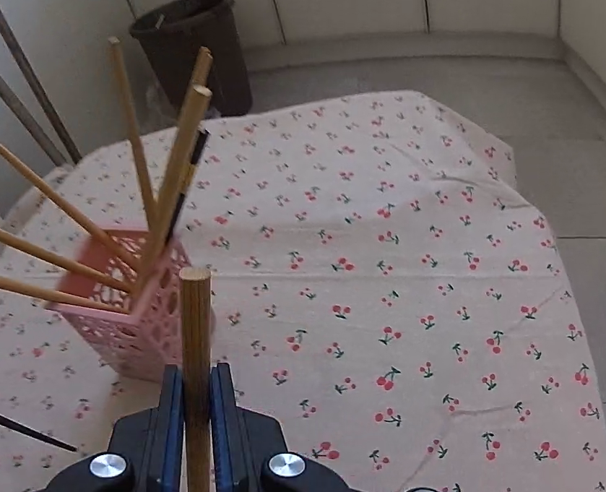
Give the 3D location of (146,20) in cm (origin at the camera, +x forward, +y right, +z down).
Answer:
(98.0, -36.6, -58.2)

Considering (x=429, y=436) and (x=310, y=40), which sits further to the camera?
(x=310, y=40)

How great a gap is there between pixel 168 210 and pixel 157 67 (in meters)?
0.867

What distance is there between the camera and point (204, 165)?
0.494 metres

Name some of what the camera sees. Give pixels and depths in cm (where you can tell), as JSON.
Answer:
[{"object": "cherry-print tablecloth", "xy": [422, 300], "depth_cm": 33.9}, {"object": "wooden chopstick", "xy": [195, 311], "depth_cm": 9.6}, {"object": "dark bin", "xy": [198, 40]}, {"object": "pink perforated holder", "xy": [133, 332], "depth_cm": 25.6}]

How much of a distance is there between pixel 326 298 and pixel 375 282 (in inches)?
1.67

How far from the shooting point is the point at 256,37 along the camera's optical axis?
1162 millimetres

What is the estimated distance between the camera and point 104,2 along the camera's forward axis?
3.132ft

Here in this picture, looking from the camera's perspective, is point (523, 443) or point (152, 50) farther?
point (152, 50)

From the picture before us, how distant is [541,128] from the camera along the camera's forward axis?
906 millimetres

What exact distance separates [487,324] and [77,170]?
0.552 meters

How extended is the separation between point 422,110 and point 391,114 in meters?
0.038

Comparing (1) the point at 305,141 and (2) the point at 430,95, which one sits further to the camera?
(2) the point at 430,95

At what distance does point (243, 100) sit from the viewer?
1079 mm

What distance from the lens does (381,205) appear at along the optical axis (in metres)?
0.402

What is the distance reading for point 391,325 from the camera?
0.329m

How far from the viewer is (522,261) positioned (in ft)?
1.149

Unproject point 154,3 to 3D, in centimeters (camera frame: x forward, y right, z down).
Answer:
(107.7, -37.8, -69.3)
